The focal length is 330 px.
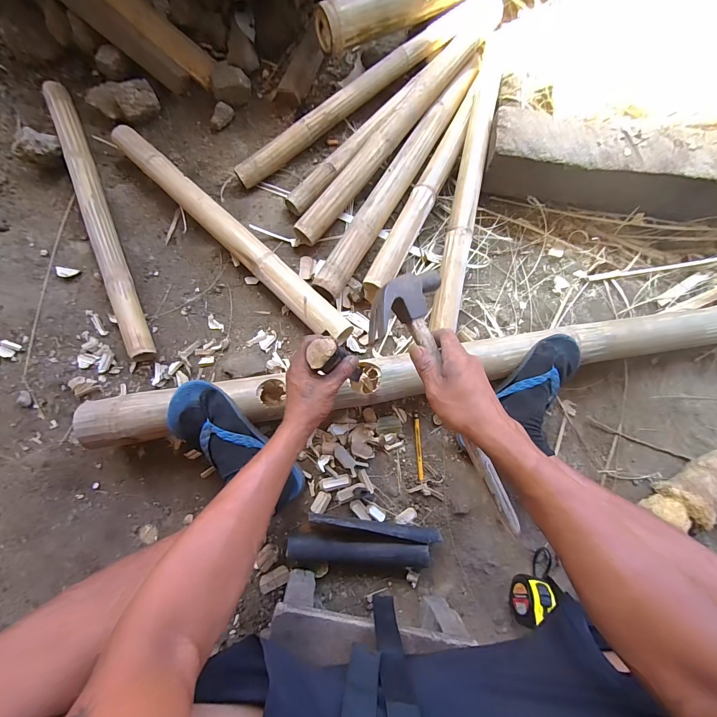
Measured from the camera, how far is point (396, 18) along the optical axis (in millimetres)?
698

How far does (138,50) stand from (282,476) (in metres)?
0.977

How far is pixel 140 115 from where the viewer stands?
746 millimetres

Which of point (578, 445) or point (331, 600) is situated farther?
point (578, 445)

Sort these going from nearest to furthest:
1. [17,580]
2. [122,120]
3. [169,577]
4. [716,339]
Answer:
1. [169,577]
2. [17,580]
3. [716,339]
4. [122,120]

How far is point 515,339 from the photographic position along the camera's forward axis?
0.590 m

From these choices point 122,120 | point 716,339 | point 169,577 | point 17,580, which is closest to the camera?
point 169,577

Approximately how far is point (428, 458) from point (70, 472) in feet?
2.092

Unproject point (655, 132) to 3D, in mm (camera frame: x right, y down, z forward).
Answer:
(571, -434, 639)

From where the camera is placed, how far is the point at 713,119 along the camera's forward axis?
0.698 metres

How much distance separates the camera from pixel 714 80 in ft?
2.409

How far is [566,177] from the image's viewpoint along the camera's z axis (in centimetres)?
66.4

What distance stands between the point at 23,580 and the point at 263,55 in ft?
3.792

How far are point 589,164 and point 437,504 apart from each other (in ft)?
2.311

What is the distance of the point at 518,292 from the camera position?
0.713 m

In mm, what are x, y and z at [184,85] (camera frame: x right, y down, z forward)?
(-405, -637, 776)

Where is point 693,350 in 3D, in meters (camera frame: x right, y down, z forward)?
(0.712, -0.016, 0.707)

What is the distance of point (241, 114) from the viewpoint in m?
0.782

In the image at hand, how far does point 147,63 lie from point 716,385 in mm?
1429

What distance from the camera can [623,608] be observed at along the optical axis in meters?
0.265

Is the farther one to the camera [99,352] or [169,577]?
[99,352]

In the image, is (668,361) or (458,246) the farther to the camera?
(668,361)

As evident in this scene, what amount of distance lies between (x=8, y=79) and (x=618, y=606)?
1442mm
